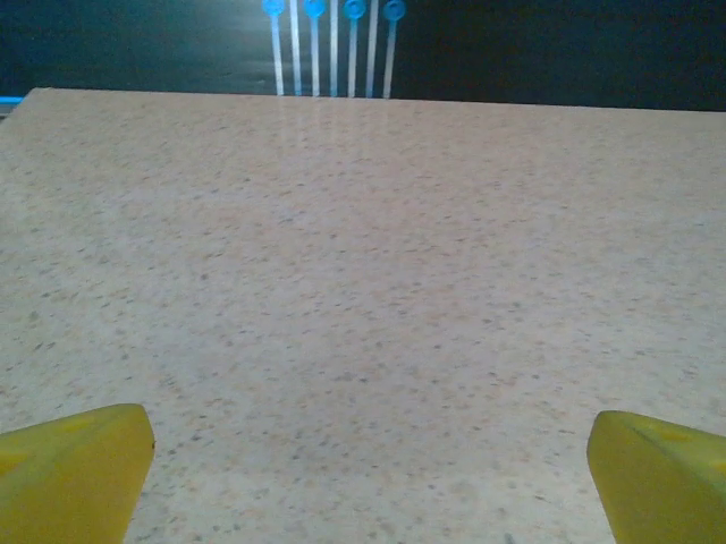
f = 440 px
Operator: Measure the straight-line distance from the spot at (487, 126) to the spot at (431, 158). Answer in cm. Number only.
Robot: 8.5
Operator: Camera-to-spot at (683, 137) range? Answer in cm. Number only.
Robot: 44.7
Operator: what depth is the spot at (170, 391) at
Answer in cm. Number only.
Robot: 24.6
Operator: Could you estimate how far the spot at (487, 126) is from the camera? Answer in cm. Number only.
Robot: 43.9
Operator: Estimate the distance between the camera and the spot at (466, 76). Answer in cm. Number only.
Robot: 45.2
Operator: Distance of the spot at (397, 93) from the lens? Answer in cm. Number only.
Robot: 46.2
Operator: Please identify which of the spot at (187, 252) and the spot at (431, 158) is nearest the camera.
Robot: spot at (187, 252)
